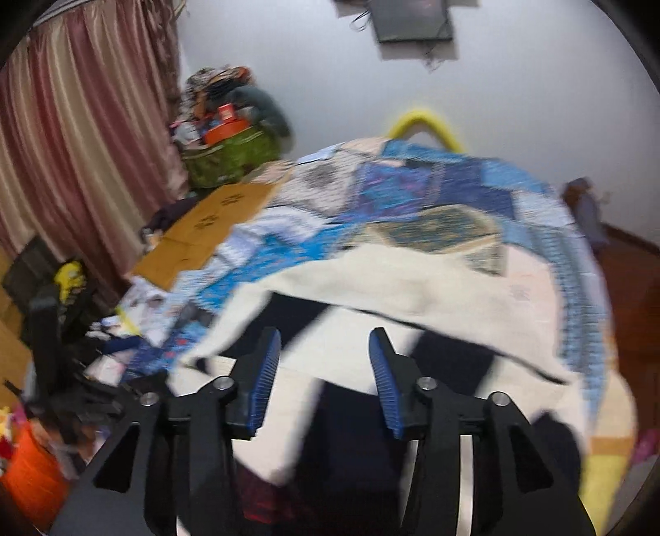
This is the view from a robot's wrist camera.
What's the depth to the spot at 369,85, in mm?

Seen from the camera, the spot at 369,85 lies at a depth of 1124 mm.

The spot at 209,229 closer than the spot at 477,352?

No

Depth to the spot at 363,125, please. Report lengths in mm.

From where the picture was taken, the spot at 363,125 is about 1325 mm away.

